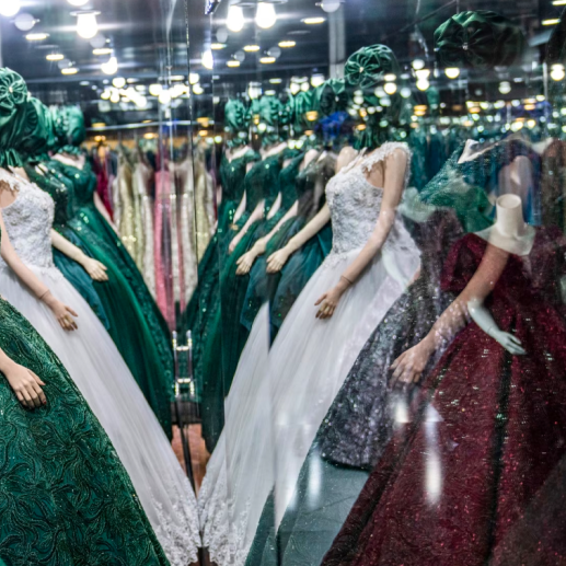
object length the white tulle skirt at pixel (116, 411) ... 111 cm.
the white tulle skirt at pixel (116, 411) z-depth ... 430 cm.
